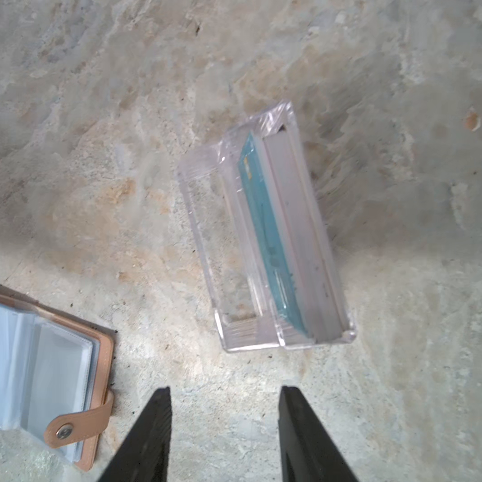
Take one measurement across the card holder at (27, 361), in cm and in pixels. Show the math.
Physical size ~ 10.4 cm
Edges: (4, 429), (49, 309)
Apparent size = sqrt((49 - 4)**2 + (429 - 309)**2) = 128 px
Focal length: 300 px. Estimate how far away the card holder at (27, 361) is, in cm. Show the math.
Depth = focal length * physical size / apparent size = 300 * 10.4 / 128 = 24.4 cm
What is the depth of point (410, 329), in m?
0.180
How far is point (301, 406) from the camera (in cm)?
8.0
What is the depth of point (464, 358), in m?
0.172
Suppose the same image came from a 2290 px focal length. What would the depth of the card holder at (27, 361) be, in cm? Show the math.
Depth = focal length * physical size / apparent size = 2290 * 10.4 / 128 = 186.1 cm
